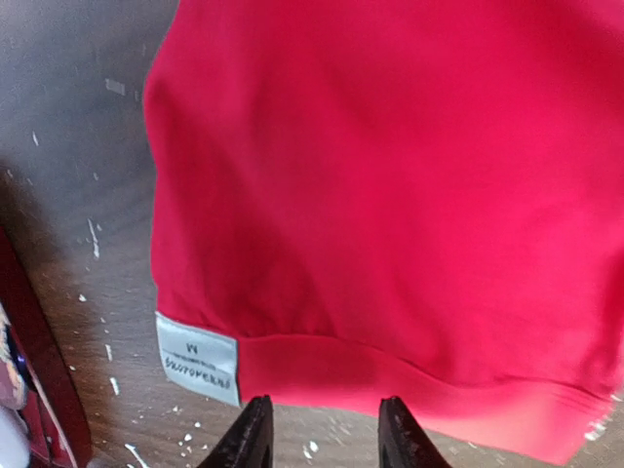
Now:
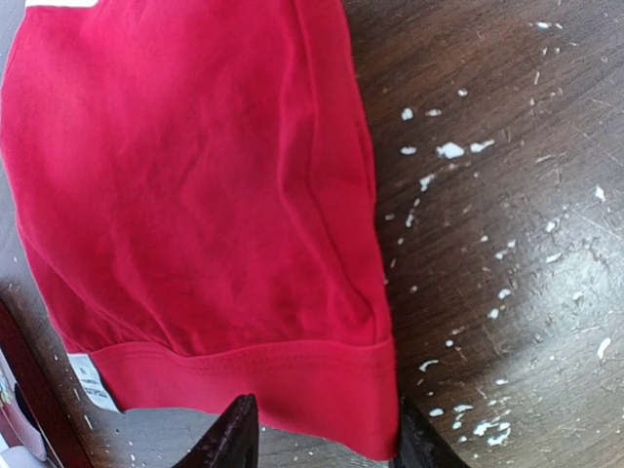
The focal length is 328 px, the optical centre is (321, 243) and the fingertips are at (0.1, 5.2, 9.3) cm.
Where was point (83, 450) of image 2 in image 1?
[81, 409]
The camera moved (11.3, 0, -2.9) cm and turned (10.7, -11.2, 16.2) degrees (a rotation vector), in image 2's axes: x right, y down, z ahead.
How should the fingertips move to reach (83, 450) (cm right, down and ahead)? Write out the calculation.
Same point in image 1: (81, 409)
Lens distortion: too large to triangulate
Depth ≈ 17.9 cm
Right of the camera ≈ -19.1 cm
Down from the camera ≈ 16.7 cm
Offset = (right, down, depth) − fingertips = (-19.1, 16.7, 17.9) − (0.1, 5.2, 9.3) = (-19.2, 11.5, 8.6) cm
Between the fingers? no
